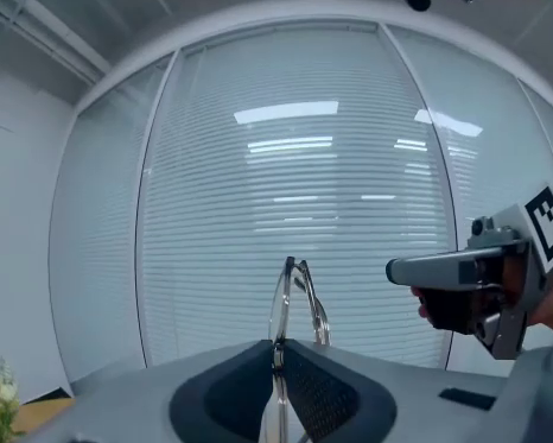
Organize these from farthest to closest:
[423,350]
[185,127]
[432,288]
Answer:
1. [185,127]
2. [423,350]
3. [432,288]

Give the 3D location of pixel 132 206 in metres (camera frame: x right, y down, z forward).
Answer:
(-0.564, -0.080, 0.601)

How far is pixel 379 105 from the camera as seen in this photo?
1.808ft

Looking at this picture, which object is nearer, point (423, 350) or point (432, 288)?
point (432, 288)

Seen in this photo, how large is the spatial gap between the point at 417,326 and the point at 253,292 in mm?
513

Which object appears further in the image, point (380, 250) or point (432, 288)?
point (380, 250)

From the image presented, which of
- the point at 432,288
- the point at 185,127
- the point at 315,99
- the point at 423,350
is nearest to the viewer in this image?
the point at 432,288

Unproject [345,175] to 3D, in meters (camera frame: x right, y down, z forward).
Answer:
(0.206, -0.143, 0.520)

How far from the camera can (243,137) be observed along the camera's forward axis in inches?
23.58

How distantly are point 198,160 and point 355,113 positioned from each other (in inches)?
22.19

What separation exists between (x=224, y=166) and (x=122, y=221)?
0.485 m

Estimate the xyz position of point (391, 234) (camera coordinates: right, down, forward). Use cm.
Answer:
(33.0, 2.9, 46.6)

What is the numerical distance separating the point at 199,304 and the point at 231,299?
11.8 centimetres

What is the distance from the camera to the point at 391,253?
45.5cm

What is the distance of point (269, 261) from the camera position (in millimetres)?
506

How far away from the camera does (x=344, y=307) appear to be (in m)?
0.446

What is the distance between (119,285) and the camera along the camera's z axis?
558 millimetres

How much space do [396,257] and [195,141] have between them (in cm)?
78.2

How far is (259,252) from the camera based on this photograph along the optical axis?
20.31 inches

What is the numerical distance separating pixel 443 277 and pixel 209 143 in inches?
28.06

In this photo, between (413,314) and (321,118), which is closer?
(413,314)

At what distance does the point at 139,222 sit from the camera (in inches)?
23.21

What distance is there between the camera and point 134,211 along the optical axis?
23.15 inches
